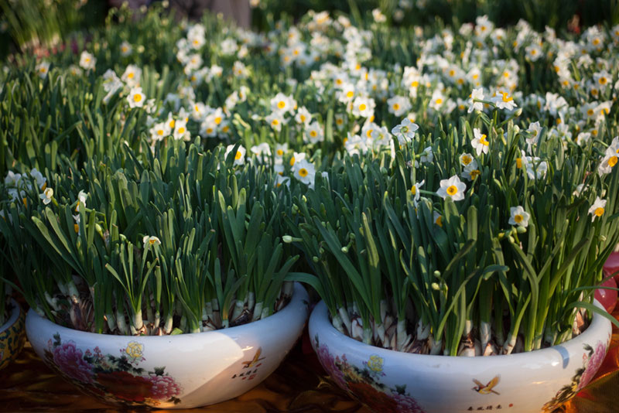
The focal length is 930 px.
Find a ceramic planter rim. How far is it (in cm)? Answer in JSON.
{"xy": [453, 360], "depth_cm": 106.6}
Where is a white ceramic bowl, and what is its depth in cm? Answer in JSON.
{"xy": [172, 360], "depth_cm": 113.8}
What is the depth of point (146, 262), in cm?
118.5
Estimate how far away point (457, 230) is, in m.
1.076
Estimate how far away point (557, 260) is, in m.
1.090
